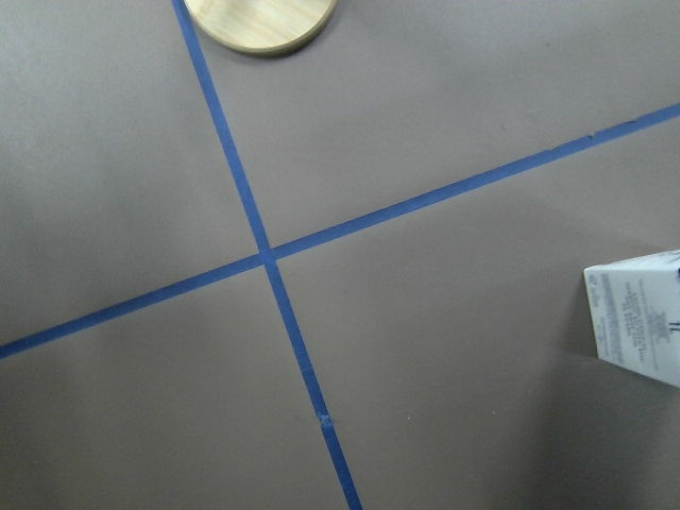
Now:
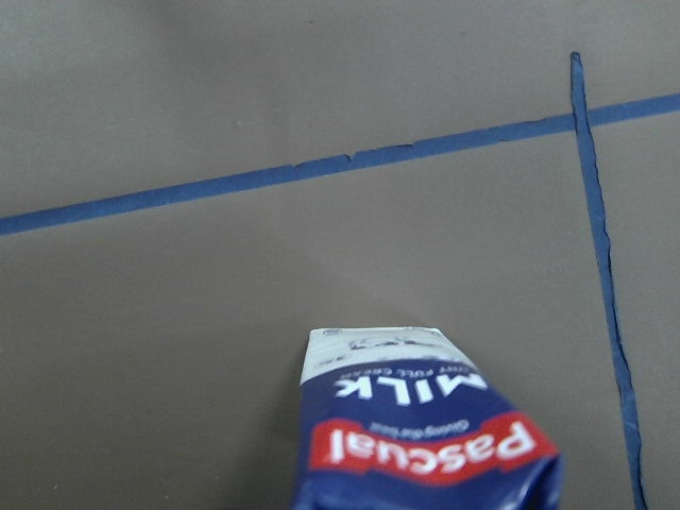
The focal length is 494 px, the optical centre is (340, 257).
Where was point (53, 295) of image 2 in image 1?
[387, 273]
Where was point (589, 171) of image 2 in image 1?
out of view
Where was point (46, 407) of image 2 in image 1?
[393, 357]
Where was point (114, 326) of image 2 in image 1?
[435, 289]
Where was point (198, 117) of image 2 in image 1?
[475, 126]
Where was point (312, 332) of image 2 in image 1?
[586, 269]
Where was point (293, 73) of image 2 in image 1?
[540, 84]
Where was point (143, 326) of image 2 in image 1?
[458, 285]
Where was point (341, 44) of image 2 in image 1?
[571, 57]
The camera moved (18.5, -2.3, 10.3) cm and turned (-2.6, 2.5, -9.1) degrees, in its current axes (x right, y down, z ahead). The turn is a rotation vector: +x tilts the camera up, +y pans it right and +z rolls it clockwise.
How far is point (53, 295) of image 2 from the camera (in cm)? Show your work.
Match in image 1: (387, 273)
Lens distortion: small
Without the rotation = (387, 273) rotated by (2.6, -2.5, 9.1) degrees = (364, 256)
Disparity in x = 364 - 53 = 311 px
Pixels from centre = 364 - 340 = 24 px
Depth = (focal length * move right - pixels from centre * move ahead) / disparity = (494 * 18.5 - 24 * 10.3) / 311 = (9139 - 247.2) / 311 = 8891.8 / 311 = 28.6 cm
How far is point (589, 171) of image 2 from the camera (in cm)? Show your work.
Match in image 1: out of view, so can't triangulate
Estimated depth: about 28.2 cm
